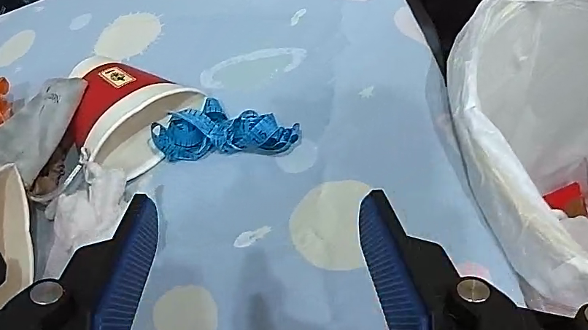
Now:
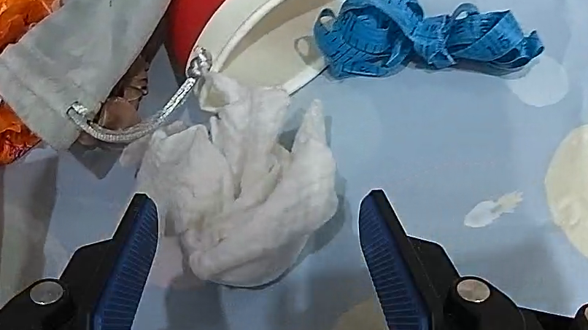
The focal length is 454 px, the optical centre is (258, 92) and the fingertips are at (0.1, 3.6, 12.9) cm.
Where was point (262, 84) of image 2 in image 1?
[117, 167]
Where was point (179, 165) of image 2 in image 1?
[70, 211]
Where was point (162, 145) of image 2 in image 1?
[63, 201]
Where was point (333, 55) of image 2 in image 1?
[162, 148]
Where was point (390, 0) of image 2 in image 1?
[195, 113]
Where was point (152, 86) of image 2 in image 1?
[66, 168]
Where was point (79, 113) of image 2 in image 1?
[22, 185]
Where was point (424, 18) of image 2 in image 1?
[223, 121]
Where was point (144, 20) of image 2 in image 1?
[56, 130]
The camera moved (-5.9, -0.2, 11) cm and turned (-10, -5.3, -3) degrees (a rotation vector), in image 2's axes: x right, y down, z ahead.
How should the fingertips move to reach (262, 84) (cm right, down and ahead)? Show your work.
Same point in image 1: (117, 167)
Lens distortion: too large to triangulate
Depth ≈ 15.8 cm
Right of the camera = (x − centre x) × depth ÷ focal length = (262 − 258) × 15.8 ÷ 454 = 0.1 cm
Down from the camera = (y − centre y) × depth ÷ focal length = (84 − 92) × 15.8 ÷ 454 = -0.3 cm
From the fingertips = (right, down, depth) − fingertips = (0.1, -0.3, 15.8) − (0.1, 3.6, 12.9) = (0.0, -3.9, 2.9) cm
Is that point where the fingertips would close? no
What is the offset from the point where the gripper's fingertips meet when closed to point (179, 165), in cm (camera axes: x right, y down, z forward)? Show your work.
Same point in image 1: (70, 211)
Lens distortion: too large to triangulate
Depth ≈ 12.9 cm
Right of the camera = (x − centre x) × depth ÷ focal length = (179 − 258) × 12.9 ÷ 454 = -2.2 cm
Down from the camera = (y − centre y) × depth ÷ focal length = (165 − 92) × 12.9 ÷ 454 = 2.1 cm
From the fingertips = (right, down, depth) − fingertips = (-2.2, 2.1, 12.9) − (0.1, 3.6, 12.9) = (-2.3, -1.5, 0.0) cm
Is that point where the fingertips would close? maybe
